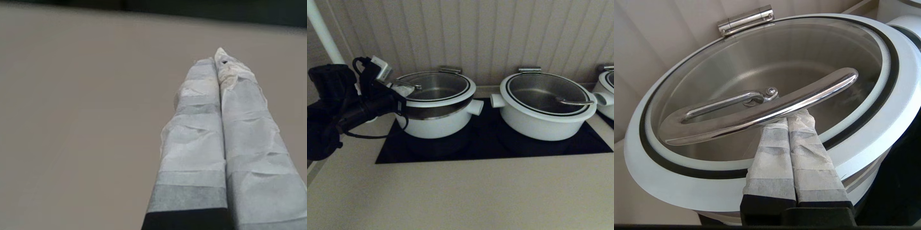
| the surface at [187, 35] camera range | 15.9 in |
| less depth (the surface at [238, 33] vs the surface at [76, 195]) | the surface at [76, 195] |
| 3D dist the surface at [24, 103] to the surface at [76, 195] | 4.5 in |
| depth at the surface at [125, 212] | 11.3 in |
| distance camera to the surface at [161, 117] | 13.3 in |
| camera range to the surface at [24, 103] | 14.2 in |
